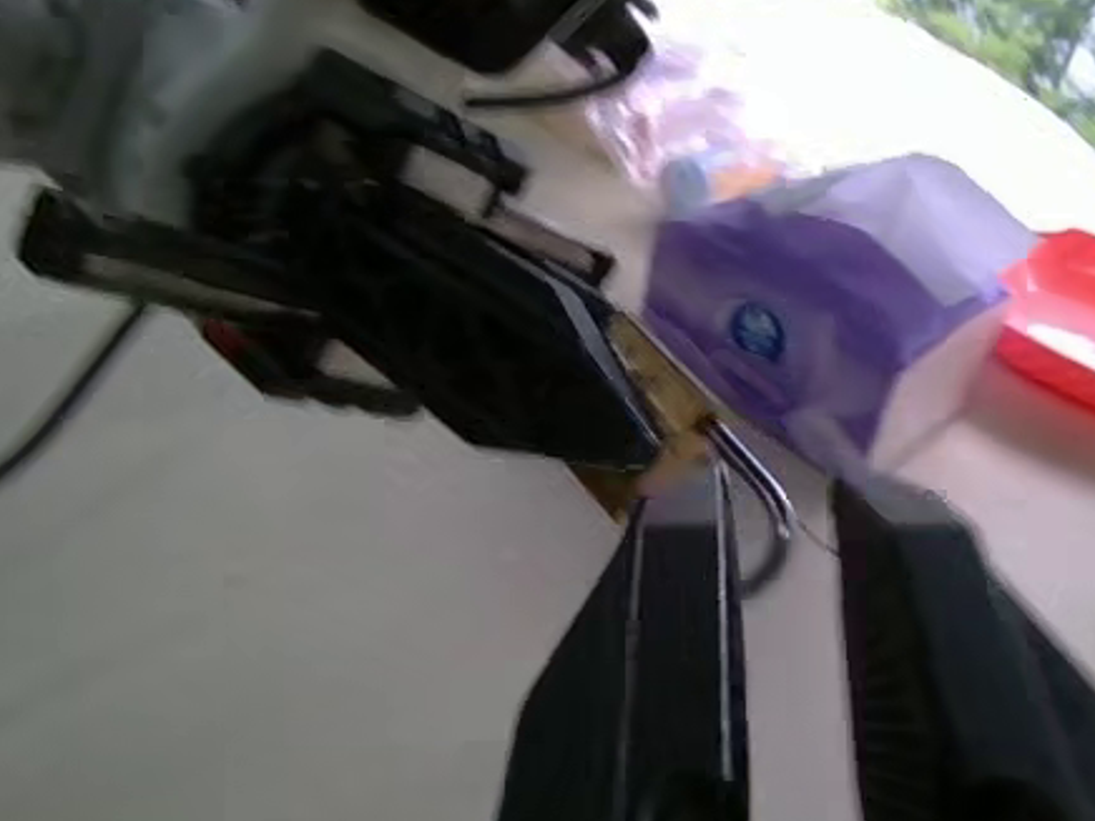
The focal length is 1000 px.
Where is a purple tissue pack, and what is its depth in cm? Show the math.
Pixel: (832, 302)
Edges: (746, 419), (915, 157)
Size in the image = sqrt((915 - 746)^2 + (419 - 157)^2) = 312 px
Actual size: about 12.2 cm
Distance = focal length * actual size / size in the image = 1000 * 12.2 / 312 = 39.1 cm
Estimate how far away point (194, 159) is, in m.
0.178
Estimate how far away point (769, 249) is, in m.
0.374
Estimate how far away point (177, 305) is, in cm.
17.2
